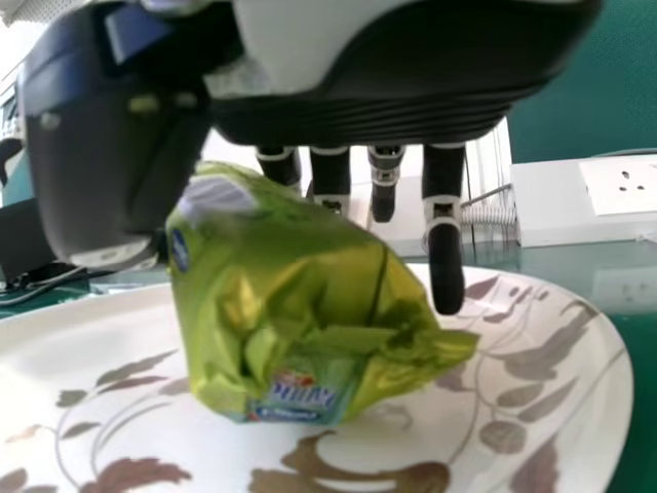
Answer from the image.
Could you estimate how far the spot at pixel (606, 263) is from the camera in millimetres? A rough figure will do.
The depth is 276 mm.

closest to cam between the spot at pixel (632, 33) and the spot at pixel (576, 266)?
That's the spot at pixel (576, 266).

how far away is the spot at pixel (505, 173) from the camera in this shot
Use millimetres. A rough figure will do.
Roughly 478 mm from the viewpoint.

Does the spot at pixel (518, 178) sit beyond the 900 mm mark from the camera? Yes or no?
No

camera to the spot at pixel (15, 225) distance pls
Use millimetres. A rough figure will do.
The depth is 500 mm.

